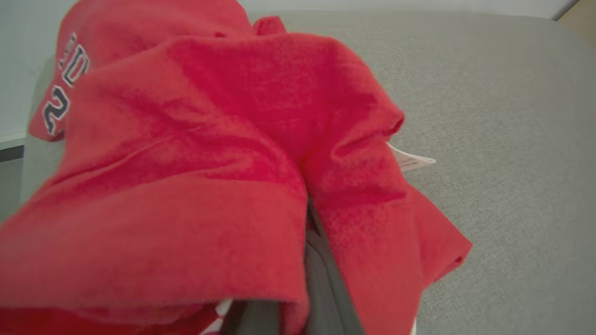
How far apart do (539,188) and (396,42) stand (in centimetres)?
19.2

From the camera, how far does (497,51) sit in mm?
260

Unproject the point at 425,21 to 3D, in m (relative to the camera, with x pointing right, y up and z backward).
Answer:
(0.160, 0.206, -0.269)

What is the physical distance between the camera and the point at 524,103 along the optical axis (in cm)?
21.8

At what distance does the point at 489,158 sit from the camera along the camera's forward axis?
18.2 centimetres

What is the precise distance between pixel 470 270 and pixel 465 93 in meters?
0.171

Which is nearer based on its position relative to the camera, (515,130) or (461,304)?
(461,304)

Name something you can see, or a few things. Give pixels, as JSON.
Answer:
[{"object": "garment", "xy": [261, 116]}, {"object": "jersey", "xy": [57, 104]}, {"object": "white tag", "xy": [411, 160]}]

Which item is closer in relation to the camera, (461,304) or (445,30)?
(461,304)

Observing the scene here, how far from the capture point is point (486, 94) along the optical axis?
0.216m

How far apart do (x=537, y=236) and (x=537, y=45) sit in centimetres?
31.0

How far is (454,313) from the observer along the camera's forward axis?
13.0cm

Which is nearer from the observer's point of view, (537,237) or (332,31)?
(537,237)

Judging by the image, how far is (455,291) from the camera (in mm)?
134

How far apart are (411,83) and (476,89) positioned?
0.072 m

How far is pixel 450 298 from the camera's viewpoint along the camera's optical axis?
132 millimetres

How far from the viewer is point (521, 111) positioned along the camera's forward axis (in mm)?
211

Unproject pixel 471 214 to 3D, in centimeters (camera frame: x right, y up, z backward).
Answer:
(12.6, -2.0, -15.8)
